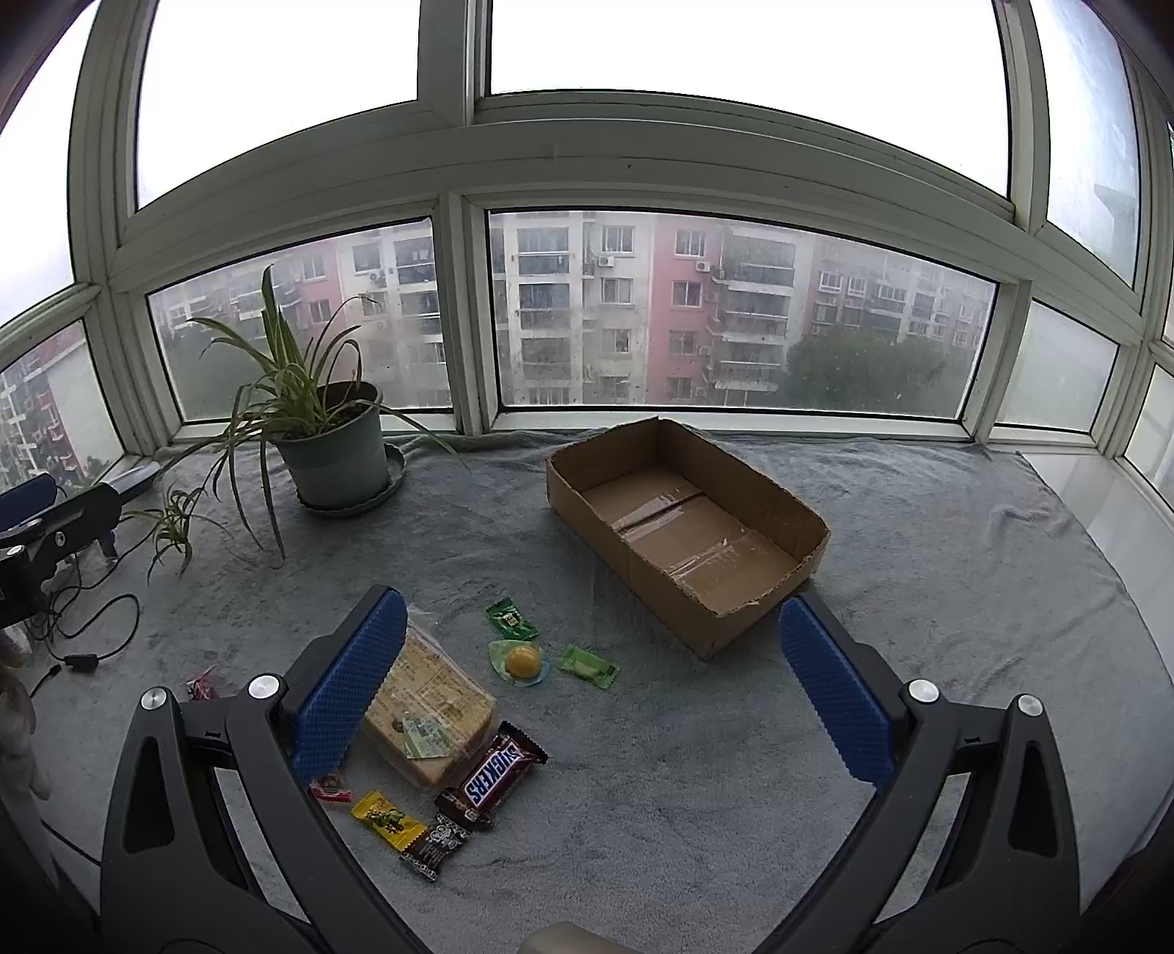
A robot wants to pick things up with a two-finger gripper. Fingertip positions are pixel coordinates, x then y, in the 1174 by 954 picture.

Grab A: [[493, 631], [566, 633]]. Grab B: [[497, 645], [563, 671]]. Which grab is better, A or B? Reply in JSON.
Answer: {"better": "B", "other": "misses"}

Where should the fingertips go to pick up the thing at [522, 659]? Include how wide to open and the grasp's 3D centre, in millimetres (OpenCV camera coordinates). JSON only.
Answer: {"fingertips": [[492, 670], [553, 659]], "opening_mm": 50, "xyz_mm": [-52, 159, 330]}

